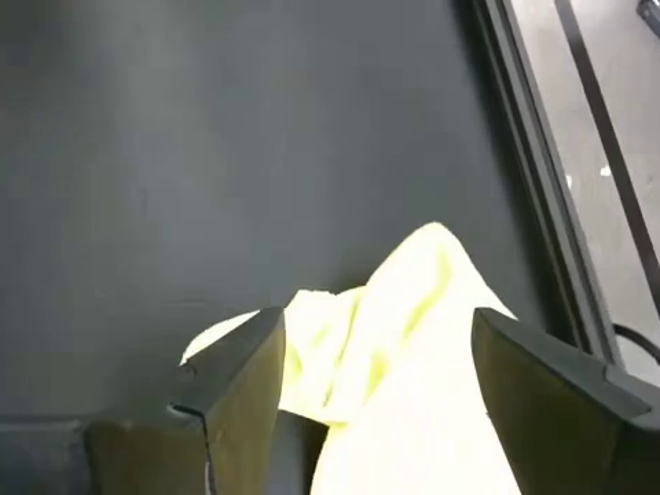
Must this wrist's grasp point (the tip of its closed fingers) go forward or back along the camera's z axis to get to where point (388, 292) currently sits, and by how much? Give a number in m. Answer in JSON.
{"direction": "forward", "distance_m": 0.074}

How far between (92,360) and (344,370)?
0.369 feet

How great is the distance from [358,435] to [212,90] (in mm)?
186

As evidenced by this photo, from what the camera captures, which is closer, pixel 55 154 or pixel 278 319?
pixel 278 319

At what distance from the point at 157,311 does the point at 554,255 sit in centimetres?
22.3

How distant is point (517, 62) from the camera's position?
0.931 ft

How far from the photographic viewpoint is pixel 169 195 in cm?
22.2

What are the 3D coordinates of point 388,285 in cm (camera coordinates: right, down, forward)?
(2.4, 1.6, 18.4)

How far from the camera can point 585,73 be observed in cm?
144.2

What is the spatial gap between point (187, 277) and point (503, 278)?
178 millimetres

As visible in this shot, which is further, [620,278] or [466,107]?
[620,278]

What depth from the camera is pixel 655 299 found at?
133.4 centimetres

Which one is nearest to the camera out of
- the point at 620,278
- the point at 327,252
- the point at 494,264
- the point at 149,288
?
the point at 149,288

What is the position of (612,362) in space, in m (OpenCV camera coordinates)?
(0.161, 0.065, 0.248)

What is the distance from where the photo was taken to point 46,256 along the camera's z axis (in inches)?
7.95

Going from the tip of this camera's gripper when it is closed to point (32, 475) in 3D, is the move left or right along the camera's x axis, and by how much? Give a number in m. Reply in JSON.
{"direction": "left", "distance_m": 0.036}

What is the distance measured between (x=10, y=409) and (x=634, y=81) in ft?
6.140

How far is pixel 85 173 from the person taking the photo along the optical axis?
21.4 cm

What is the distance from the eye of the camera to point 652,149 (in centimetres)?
145.6

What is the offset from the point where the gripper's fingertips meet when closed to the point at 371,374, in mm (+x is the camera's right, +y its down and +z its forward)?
(4, 31, 68)

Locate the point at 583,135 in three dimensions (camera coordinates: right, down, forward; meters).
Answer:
(0.801, -0.353, 1.386)

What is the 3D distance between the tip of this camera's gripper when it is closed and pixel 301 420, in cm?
12.7

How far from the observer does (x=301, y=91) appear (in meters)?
0.254

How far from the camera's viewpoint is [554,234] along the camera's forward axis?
263 millimetres

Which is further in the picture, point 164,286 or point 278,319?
point 164,286

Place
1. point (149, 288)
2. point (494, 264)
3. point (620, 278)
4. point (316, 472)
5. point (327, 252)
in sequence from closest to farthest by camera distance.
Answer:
point (316, 472) < point (149, 288) < point (327, 252) < point (494, 264) < point (620, 278)

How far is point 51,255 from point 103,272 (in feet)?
0.077
